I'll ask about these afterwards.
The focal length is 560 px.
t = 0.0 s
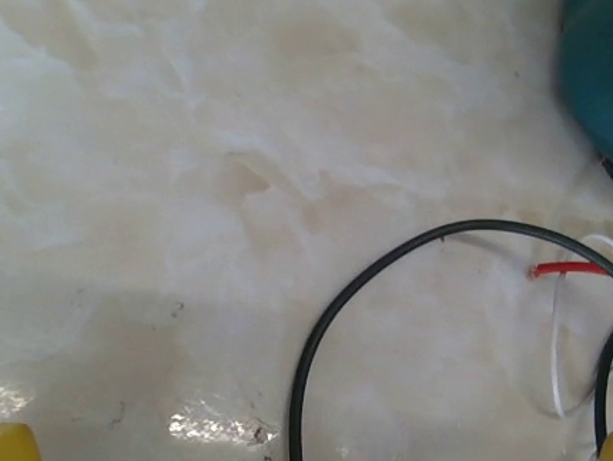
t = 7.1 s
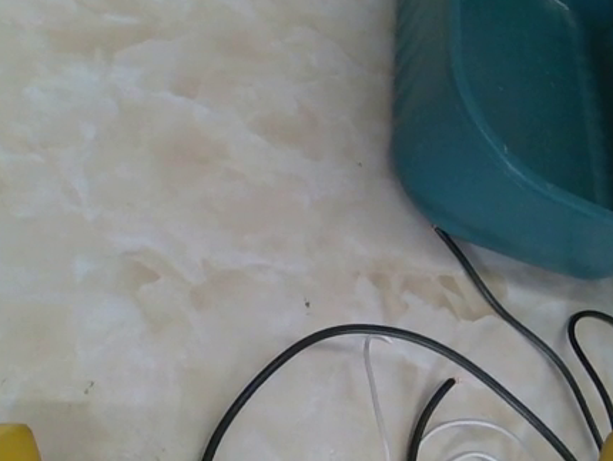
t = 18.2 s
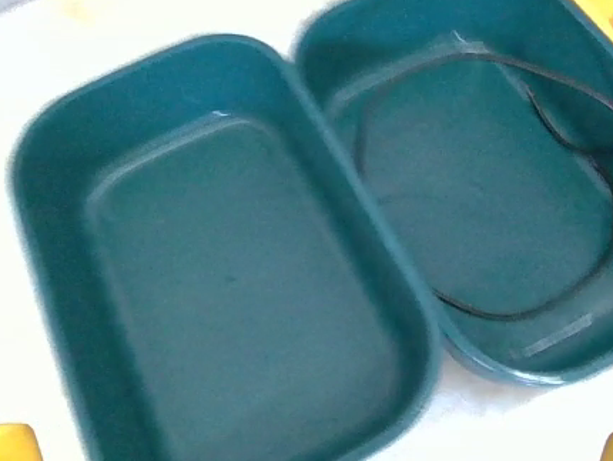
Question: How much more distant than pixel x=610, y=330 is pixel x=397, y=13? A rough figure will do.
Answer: ~0.05m

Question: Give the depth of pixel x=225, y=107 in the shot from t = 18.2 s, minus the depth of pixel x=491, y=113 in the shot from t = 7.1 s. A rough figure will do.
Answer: 0.06m

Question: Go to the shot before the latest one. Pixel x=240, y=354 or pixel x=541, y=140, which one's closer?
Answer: pixel x=240, y=354

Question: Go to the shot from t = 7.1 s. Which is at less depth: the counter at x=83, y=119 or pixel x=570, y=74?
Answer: the counter at x=83, y=119

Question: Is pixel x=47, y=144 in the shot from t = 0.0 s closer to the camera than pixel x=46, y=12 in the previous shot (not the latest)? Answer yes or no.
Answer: yes

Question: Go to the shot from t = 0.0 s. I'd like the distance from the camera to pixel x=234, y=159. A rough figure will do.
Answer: ~0.16m

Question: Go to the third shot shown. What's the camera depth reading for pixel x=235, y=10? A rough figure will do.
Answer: ~0.43m

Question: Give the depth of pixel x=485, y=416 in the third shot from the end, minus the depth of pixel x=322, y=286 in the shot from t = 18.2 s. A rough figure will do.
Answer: -0.16m

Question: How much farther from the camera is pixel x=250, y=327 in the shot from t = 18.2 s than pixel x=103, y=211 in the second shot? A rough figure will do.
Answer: 0.12m

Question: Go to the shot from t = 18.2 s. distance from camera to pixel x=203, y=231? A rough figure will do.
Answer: ~0.34m

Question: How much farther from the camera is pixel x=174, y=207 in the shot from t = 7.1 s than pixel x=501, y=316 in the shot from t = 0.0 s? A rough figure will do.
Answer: 0.03m

